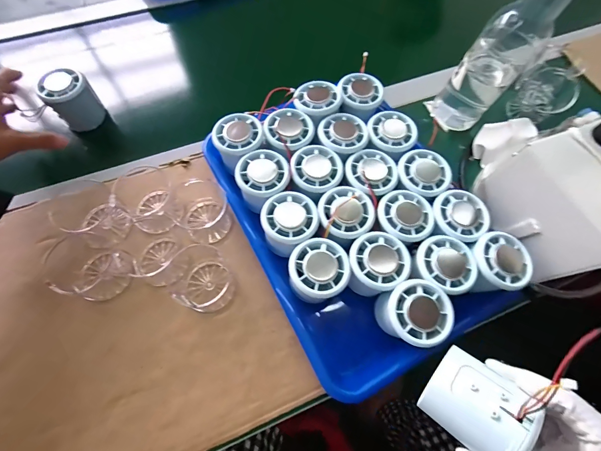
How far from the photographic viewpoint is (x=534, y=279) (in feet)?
1.130

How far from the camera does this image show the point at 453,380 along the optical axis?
0.674ft

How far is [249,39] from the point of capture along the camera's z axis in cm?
80.4

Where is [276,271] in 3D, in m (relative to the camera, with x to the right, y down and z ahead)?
(-0.026, 0.049, 0.322)

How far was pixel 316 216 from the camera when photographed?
1.009ft

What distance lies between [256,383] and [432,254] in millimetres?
214

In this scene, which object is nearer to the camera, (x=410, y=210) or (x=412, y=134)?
(x=410, y=210)

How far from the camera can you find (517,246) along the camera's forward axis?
12.28 inches

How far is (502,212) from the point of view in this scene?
358 millimetres

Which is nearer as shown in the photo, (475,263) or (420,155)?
(475,263)

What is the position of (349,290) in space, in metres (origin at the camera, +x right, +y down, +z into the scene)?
(0.053, 0.071, 0.334)

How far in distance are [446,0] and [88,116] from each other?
4.107 ft

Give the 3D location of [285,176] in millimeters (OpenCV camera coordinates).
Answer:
(-16, -52, 320)

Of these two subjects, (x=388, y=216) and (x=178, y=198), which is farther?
(x=178, y=198)

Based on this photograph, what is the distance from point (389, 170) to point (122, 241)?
314mm

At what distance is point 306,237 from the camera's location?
29.9 centimetres

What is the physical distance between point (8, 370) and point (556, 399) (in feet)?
1.485

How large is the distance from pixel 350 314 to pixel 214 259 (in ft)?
0.530

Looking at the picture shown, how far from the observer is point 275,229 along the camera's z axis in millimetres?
299

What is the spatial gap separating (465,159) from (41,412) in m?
0.553

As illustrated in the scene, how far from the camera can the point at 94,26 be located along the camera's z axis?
0.564 metres
